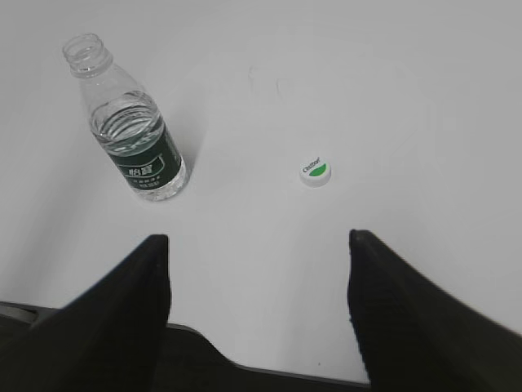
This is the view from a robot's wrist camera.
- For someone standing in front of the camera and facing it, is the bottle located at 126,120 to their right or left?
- Right.
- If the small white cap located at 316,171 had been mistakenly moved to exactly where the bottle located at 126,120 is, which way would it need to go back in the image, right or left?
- Right.
